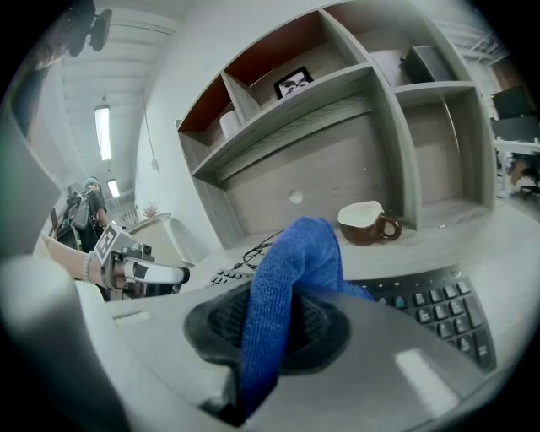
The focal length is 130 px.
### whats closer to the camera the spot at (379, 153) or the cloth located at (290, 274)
The cloth located at (290, 274) is the nearer one.

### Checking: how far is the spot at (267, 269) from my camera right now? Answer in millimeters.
Looks like 81 millimeters.

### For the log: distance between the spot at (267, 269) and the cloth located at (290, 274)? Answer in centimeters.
Best guess: 1.6 centimeters.

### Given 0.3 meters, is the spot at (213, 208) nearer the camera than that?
nope

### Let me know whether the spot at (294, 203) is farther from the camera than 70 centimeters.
nope

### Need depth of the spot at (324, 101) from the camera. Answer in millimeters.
Somewhere near 238 millimeters.

